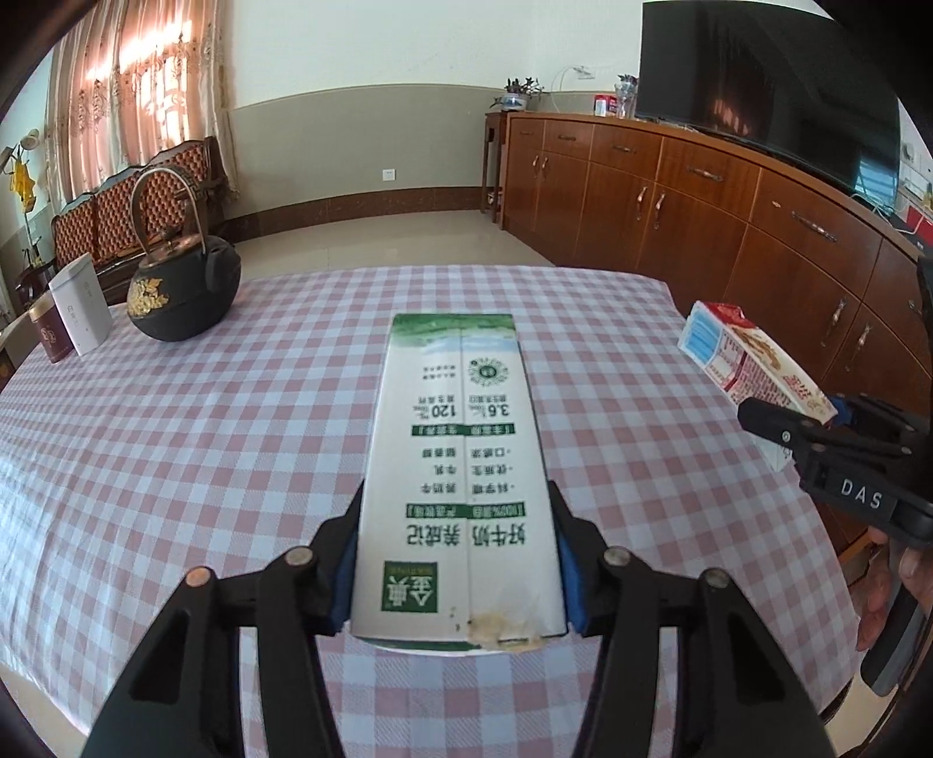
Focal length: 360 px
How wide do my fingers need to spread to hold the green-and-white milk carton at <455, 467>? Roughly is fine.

roughly 5cm

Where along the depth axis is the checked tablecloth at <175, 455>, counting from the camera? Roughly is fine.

roughly 20cm

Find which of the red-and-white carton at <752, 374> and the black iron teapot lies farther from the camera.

the black iron teapot

